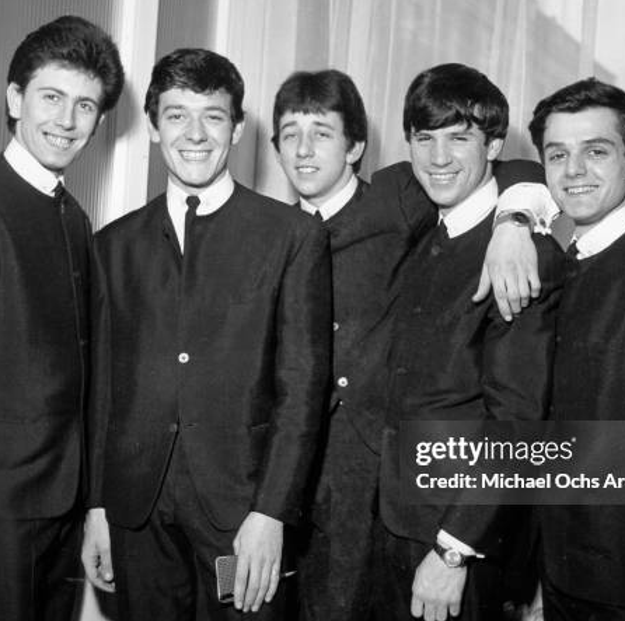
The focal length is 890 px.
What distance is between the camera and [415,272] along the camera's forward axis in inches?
73.4

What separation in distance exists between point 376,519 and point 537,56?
4.31 feet

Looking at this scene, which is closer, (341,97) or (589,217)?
(589,217)

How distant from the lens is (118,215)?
2.47m

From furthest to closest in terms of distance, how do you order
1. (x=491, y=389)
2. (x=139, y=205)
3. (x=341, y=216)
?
(x=139, y=205) > (x=341, y=216) > (x=491, y=389)

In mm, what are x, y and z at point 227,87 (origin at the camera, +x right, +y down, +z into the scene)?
(-175, -459, 1837)

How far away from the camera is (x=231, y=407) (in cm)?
168

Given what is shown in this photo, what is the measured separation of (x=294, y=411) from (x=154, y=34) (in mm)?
1314

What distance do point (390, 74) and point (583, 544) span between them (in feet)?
4.86

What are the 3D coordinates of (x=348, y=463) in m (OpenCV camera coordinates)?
(0.08, 0.33, 1.89)

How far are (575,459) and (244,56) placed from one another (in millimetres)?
1678

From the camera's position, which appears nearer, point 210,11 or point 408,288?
point 408,288

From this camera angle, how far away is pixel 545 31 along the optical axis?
2371 mm

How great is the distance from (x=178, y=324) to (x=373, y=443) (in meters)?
0.49

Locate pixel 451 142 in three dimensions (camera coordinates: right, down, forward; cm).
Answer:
(29, -35, 186)

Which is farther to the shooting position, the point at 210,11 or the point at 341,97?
the point at 210,11

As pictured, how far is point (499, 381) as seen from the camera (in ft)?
5.32

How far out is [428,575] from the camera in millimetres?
1654

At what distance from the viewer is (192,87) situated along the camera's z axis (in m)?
1.81

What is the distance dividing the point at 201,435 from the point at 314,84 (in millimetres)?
864

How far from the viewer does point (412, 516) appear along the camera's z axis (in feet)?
5.69

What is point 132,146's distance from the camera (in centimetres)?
246

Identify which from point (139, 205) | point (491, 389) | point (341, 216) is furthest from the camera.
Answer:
point (139, 205)
